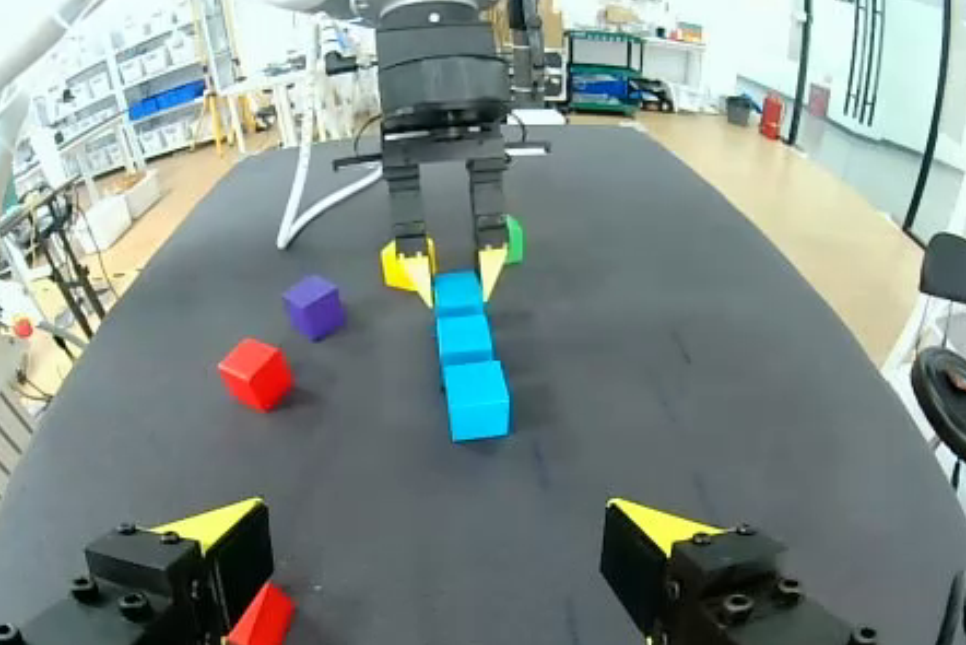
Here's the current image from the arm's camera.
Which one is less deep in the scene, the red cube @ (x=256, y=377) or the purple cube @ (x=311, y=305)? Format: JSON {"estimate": "red cube"}
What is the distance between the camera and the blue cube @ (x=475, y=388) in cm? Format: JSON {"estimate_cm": 23.5}
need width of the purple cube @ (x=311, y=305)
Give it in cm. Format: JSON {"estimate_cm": 3.8}
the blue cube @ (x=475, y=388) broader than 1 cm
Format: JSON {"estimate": true}
